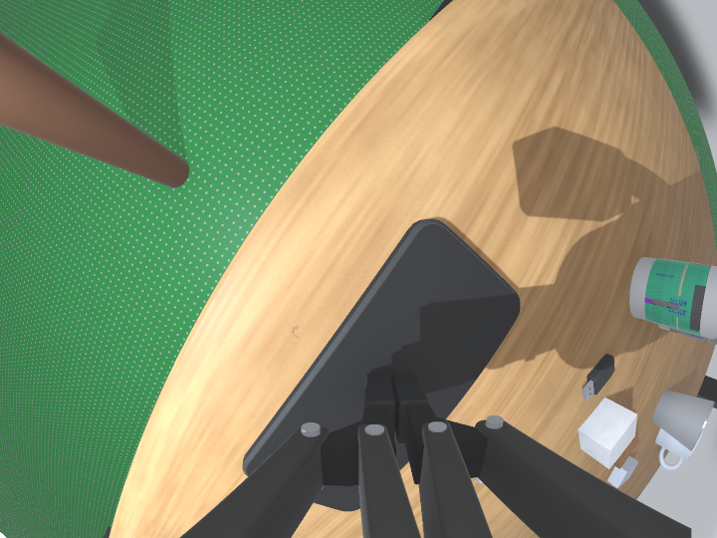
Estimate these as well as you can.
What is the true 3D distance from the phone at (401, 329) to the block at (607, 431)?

About 8.0 in.

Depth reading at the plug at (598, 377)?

About 5.8 in.

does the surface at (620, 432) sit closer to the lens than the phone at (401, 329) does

Nope.

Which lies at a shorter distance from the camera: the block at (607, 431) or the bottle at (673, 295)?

The bottle.

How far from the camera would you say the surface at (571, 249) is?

About 5.4 in.

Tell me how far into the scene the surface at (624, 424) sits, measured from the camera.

About 5.3 in.

